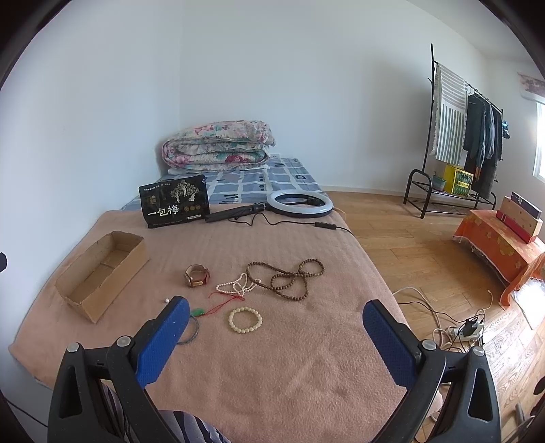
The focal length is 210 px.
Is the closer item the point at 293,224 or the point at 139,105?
the point at 293,224

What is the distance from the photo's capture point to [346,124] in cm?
159.6

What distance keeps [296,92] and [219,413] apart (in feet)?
6.28

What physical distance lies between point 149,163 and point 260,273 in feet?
3.67

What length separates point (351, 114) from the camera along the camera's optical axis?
154.6 cm

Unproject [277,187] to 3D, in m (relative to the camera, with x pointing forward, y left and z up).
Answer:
(1.008, -0.017, 0.238)

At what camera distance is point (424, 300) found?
76.5 cm

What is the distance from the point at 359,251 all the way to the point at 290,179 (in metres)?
0.74

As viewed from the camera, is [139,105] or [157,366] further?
[139,105]

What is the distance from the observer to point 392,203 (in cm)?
176.1

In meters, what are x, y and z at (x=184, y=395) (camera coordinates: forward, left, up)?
(0.224, 0.132, -0.235)

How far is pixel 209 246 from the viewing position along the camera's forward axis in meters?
0.56

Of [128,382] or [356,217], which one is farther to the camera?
[356,217]

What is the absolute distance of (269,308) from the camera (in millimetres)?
385

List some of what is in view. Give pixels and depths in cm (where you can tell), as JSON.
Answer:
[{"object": "brown watch-like bracelet", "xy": [197, 275]}, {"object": "folded floral quilt", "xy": [218, 145], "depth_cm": 121.8}, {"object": "black printed bag", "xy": [174, 201], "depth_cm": 63.4}, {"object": "cream bead bracelet", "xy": [245, 319]}, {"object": "white pearl strand", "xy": [235, 286]}, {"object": "clothes rack", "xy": [429, 122]}]

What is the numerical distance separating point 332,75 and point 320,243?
1.64 m

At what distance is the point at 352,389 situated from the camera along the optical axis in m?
0.24

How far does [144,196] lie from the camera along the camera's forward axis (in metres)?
0.59
